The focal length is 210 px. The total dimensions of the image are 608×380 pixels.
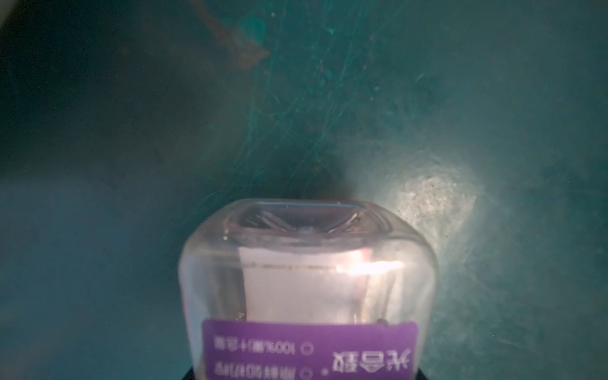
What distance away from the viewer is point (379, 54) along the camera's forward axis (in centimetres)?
8.3

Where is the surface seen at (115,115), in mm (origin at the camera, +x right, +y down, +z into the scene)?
(-82, -38, 94)

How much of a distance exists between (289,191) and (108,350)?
14.3 centimetres

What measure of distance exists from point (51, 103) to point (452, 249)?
0.634ft

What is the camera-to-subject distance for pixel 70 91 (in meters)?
0.093

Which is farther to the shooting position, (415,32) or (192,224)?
(192,224)

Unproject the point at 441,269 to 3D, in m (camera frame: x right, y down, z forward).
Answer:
(0.068, 0.029, 0.103)

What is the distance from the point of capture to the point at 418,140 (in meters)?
0.090

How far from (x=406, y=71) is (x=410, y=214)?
56 mm

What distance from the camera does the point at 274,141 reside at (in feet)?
0.306

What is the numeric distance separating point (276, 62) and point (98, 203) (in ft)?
0.350

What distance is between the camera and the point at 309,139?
92mm

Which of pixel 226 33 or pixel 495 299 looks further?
pixel 495 299

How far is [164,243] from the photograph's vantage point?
108mm

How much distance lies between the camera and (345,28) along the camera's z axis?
82mm

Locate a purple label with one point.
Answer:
[310,350]

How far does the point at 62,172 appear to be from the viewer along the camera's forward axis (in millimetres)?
102
